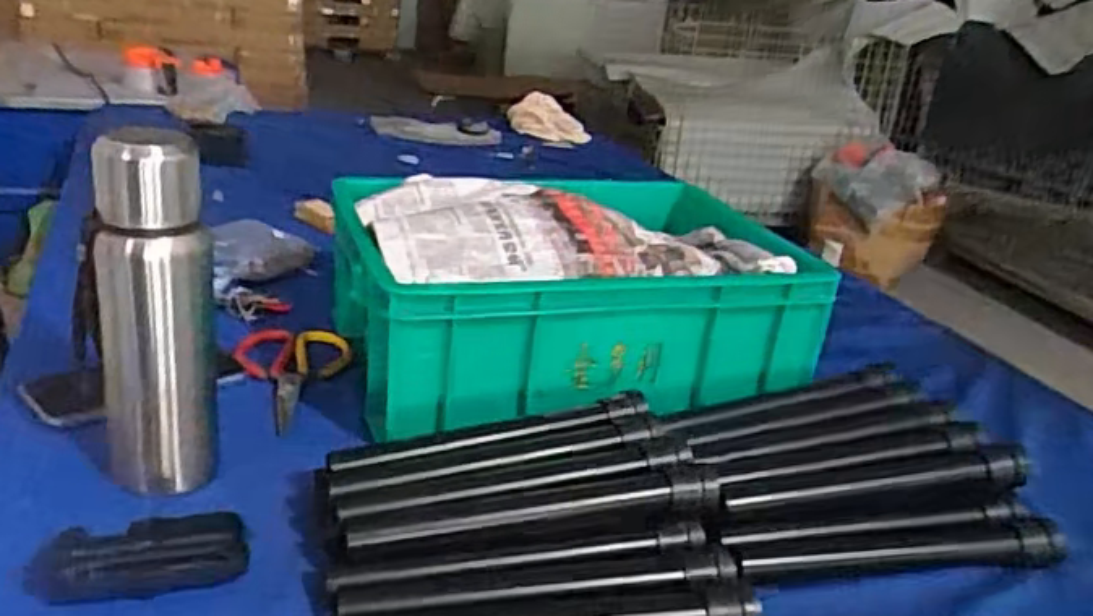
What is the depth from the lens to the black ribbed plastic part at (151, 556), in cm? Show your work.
Edge pixels: (26, 574), (249, 546)
True size across the line of sight ≈ 13.9 cm
Size in pixels = √((249 - 26)² + (574 - 546)²) = 225 px
Focal length ≈ 910 px
Depth = focal length · true size / size in pixels = 910 · 13.9 / 225 = 56.2 cm
